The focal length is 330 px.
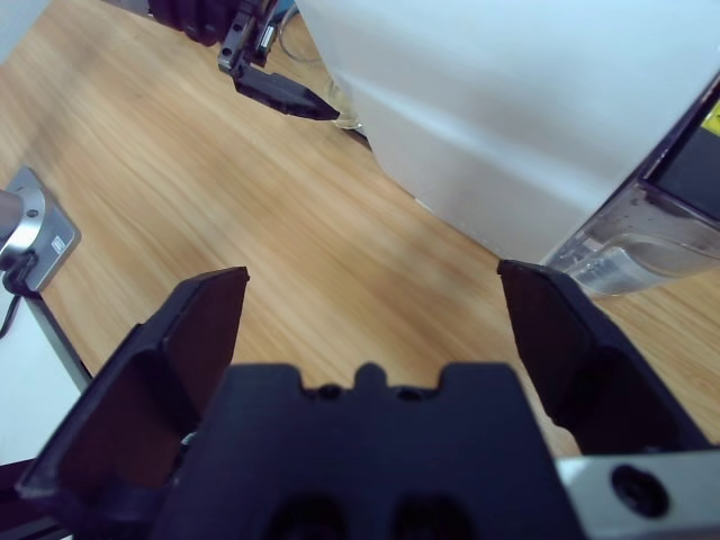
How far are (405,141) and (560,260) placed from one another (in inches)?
5.40

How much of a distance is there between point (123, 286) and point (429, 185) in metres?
0.370

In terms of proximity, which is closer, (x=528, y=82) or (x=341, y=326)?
(x=528, y=82)

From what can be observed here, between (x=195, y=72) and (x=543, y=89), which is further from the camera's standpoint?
(x=195, y=72)

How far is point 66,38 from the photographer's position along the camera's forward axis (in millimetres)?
520

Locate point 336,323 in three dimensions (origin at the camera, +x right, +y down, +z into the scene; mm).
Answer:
(-31, 36, 320)

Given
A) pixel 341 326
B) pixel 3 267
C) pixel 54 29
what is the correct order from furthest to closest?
pixel 54 29
pixel 3 267
pixel 341 326

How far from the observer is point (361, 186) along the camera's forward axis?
34.0 centimetres

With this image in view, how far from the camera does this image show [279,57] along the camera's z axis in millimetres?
398

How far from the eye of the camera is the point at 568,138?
0.129m

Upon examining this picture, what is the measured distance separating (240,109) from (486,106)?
35.1 centimetres

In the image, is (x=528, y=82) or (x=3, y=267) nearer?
(x=528, y=82)

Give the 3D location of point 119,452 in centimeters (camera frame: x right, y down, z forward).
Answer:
(-5.1, 3.4, 6.7)

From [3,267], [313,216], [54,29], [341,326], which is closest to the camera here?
[341,326]

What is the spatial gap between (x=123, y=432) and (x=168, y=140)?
457mm

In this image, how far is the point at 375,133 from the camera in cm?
25.5

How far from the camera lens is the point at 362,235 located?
1.082ft

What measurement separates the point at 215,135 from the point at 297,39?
0.150m

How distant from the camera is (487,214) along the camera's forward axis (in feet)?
0.760

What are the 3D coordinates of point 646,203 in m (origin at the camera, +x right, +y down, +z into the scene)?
(0.110, -0.033, 0.131)

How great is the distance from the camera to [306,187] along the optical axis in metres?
0.356

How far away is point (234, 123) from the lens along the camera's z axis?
39.6 centimetres

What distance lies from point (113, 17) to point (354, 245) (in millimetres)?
564
